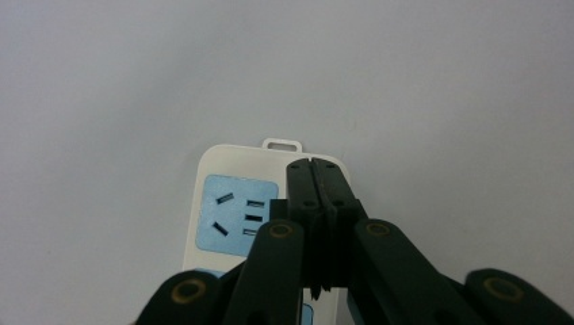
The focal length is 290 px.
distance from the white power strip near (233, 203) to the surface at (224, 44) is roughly ten centimetres
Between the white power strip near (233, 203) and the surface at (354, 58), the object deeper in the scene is the surface at (354, 58).
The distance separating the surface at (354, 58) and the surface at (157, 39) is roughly twelve centimetres.
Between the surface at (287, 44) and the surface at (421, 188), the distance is eleven centimetres.
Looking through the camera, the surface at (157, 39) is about eighteen centimetres away.
